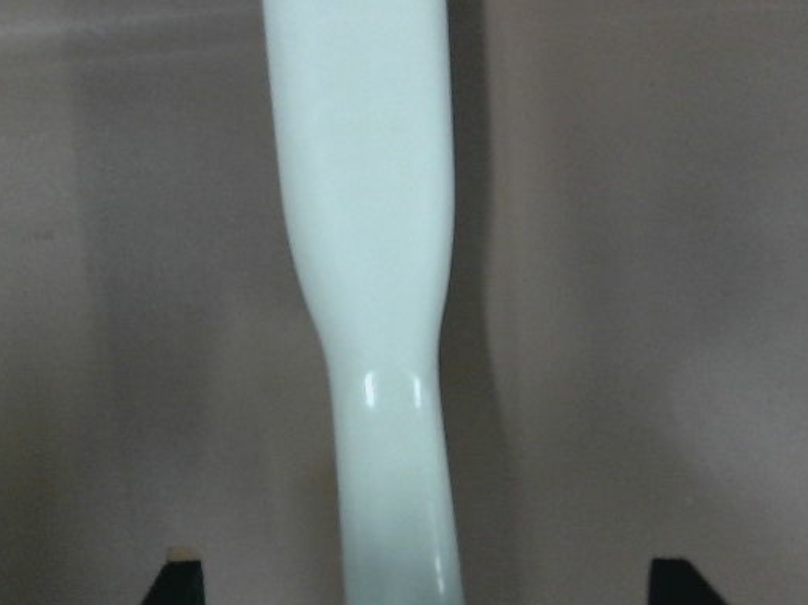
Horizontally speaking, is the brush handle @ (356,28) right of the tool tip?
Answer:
No.
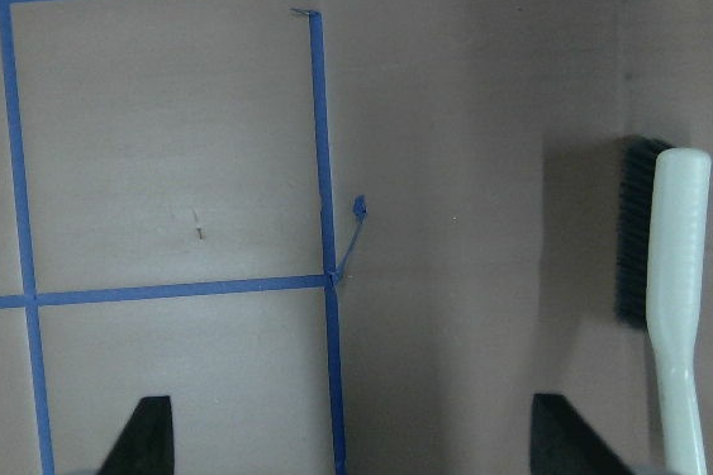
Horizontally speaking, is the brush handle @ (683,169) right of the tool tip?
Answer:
Yes.
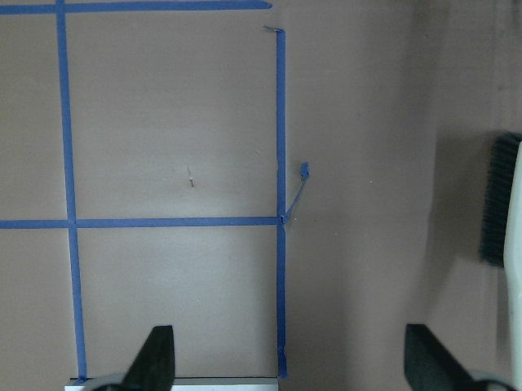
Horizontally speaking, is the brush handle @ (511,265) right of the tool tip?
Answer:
Yes.
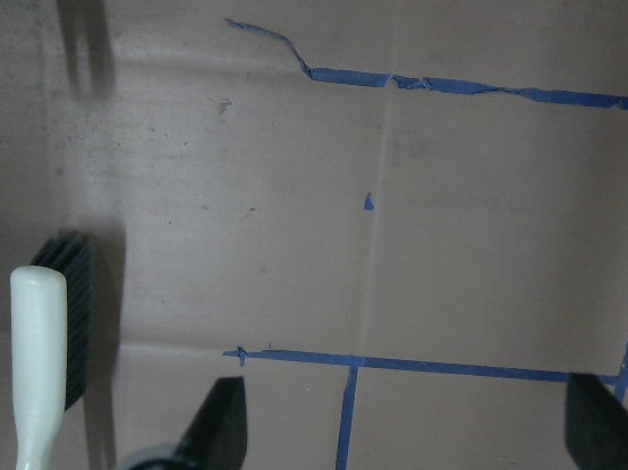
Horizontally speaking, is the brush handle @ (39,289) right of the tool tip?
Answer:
No.
